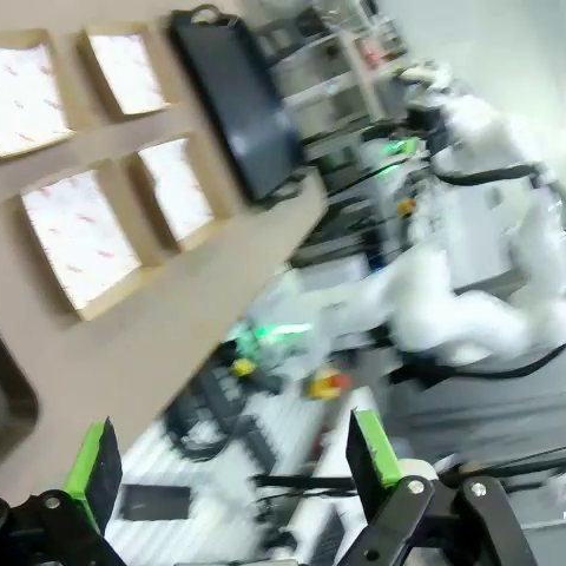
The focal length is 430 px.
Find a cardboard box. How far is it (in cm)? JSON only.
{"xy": [100, 258], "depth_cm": 45.9}
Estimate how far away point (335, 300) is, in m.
0.93
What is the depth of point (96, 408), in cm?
42.1
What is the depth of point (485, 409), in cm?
321.2
